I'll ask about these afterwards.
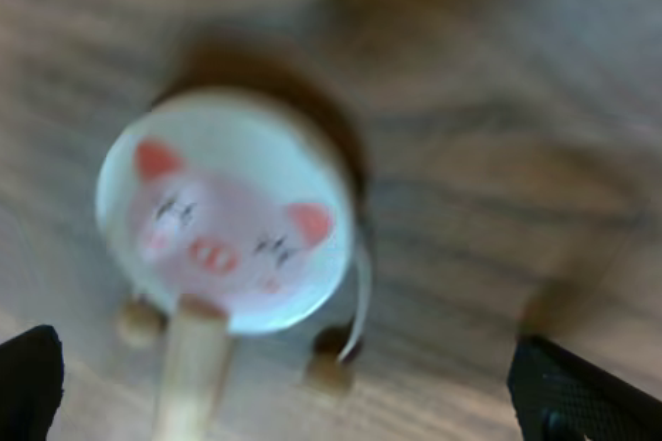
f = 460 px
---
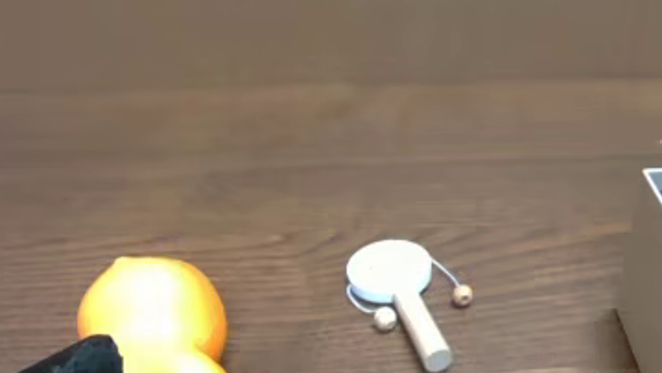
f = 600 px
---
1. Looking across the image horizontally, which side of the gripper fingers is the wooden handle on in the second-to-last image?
Left.
